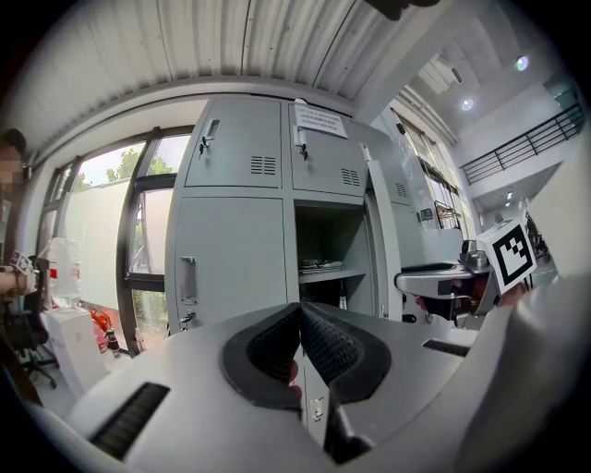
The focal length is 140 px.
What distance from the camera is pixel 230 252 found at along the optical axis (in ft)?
0.96

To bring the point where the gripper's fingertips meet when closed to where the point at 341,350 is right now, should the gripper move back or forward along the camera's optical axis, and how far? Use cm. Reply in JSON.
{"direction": "back", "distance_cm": 4.9}

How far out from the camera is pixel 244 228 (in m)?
0.31

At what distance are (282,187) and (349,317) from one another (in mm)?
340

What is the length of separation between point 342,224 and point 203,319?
0.56 meters

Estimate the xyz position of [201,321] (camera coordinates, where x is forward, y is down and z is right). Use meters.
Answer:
(0.245, 0.189, -0.210)

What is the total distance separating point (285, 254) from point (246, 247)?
0.306ft

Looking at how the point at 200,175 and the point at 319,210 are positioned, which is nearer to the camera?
the point at 200,175

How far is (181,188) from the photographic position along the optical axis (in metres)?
0.28

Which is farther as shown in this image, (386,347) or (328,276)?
(328,276)

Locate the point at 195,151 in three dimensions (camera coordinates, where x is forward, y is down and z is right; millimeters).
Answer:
(304, -239, -284)

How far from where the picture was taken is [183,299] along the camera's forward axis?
242 mm

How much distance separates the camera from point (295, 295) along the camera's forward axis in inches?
12.36

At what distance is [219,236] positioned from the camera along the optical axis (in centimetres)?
29.1

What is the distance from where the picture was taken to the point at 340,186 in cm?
41.0

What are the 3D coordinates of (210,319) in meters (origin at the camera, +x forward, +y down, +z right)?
(0.252, 0.184, -0.190)

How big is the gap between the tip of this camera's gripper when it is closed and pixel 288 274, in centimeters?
21.4

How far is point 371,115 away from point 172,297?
6.767 ft

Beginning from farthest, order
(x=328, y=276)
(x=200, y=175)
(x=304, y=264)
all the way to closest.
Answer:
(x=304, y=264), (x=328, y=276), (x=200, y=175)

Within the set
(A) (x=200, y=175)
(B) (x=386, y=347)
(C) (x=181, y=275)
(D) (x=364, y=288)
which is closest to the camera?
(B) (x=386, y=347)

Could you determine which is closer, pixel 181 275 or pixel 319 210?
pixel 181 275

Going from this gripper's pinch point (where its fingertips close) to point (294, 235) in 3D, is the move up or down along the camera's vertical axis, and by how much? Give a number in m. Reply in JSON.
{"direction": "up", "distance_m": 0.056}

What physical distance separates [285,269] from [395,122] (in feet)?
9.83

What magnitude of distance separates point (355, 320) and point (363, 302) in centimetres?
45.3

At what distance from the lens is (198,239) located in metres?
0.28

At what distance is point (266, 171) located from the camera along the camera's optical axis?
35.1cm

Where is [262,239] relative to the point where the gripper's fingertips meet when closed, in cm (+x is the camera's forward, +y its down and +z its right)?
(20.7, -4.5, -8.6)
